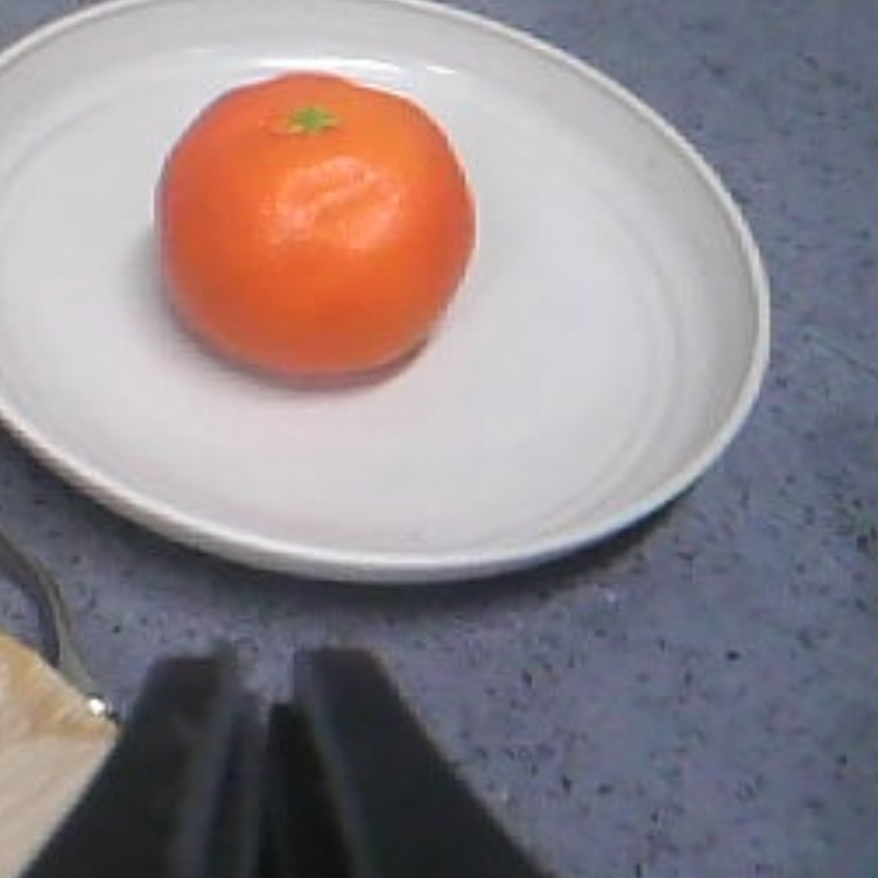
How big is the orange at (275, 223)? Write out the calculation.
Physical size ≈ 7.0 cm
Opposite edges: (155, 223), (473, 223)
Size in pixels = 473 - 155 = 318 px
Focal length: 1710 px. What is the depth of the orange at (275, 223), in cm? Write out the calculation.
Distance = focal length × physical size / size in pixels = 1710 × 7.0 / 318 = 37.6 cm
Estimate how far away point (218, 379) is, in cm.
39.1
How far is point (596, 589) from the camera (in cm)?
36.2
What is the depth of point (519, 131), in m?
0.457
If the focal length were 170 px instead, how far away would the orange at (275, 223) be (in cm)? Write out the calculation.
Distance = focal length × physical size / size in pixels = 170 × 7.0 / 318 = 3.7 cm
